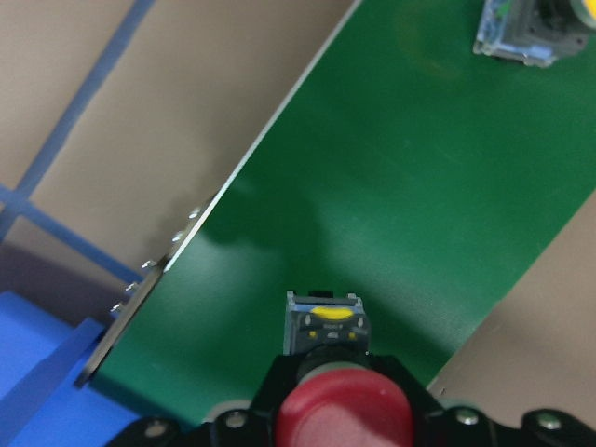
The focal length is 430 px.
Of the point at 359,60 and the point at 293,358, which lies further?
the point at 359,60

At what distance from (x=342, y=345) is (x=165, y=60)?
0.201 metres

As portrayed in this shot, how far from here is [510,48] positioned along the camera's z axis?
186 mm

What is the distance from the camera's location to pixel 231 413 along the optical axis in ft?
0.372

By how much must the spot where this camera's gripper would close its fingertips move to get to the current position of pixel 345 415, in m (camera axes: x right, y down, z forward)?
(-0.001, -0.006, -0.045)

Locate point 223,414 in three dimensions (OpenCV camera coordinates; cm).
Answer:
(-2.1, 5.0, 11.4)

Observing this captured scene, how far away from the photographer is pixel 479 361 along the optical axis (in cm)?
31.1

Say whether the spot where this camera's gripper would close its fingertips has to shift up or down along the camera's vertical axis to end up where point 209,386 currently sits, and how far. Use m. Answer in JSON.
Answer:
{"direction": "down", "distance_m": 0.025}

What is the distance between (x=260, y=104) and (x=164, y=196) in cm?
8.3

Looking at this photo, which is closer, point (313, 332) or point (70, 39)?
point (313, 332)

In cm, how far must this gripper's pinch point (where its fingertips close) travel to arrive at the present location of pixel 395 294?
7.0

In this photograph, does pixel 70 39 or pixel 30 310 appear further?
pixel 30 310

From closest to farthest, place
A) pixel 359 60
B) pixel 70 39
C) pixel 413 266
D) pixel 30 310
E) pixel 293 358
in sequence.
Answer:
pixel 293 358, pixel 359 60, pixel 413 266, pixel 70 39, pixel 30 310

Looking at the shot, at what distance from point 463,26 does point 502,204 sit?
3.32 inches

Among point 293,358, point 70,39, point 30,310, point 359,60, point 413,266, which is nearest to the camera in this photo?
point 293,358

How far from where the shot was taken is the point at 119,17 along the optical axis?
25.2 cm

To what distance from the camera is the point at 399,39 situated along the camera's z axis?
19.3 cm

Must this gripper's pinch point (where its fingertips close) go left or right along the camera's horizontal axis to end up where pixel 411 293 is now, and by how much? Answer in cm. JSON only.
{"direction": "right", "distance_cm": 4.3}

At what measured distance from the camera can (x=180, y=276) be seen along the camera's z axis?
20.9 centimetres

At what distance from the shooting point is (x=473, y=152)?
8.04 inches

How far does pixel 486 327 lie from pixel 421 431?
0.703 feet

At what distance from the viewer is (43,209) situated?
0.892 ft

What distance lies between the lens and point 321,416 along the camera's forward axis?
0.115 m

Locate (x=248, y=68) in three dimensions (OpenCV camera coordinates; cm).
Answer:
(-3.2, -9.5, 26.1)

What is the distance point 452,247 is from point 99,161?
21.3 centimetres

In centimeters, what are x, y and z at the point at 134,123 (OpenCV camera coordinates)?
(-10.2, -6.2, 26.5)

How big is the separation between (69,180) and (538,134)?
26.5 centimetres
